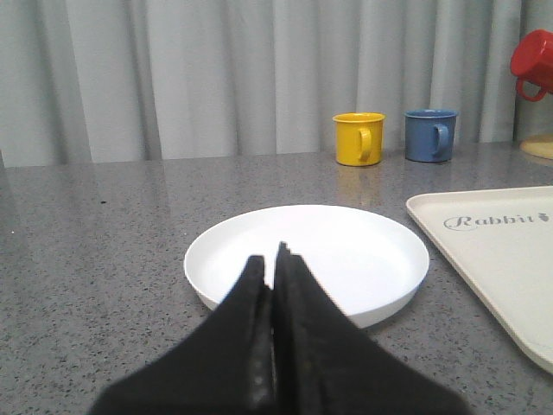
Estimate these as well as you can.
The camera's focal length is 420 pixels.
Q1. What's nearer the camera in this picture, the spot at column 192, row 307 or the spot at column 76, row 130? Return JSON.
A1. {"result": "spot at column 192, row 307"}

Q2. What's nearer the camera in this picture, the spot at column 57, row 320 or the spot at column 239, row 323? Return JSON.
A2. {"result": "spot at column 239, row 323"}

Q3. What's nearer the camera in this picture, the spot at column 479, row 22 or the spot at column 193, row 373? Return JSON.
A3. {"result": "spot at column 193, row 373"}

Q4. how far away is the spot at column 230, row 38 from the spot at column 479, row 22
(Unit: centimetres) Round it. Return JSON.
A4. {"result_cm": 39}

Q5. If I'm looking through this camera, how far away is the spot at column 230, row 38? (Unit: centimetres) Round it. Return JSON.
A5. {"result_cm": 68}

Q6. Not the pixel distance, the real one: how far is the spot at column 76, row 130 from the spot at column 192, row 307? (Unit: centimetres) Round it. Return JSON.
A6. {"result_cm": 54}

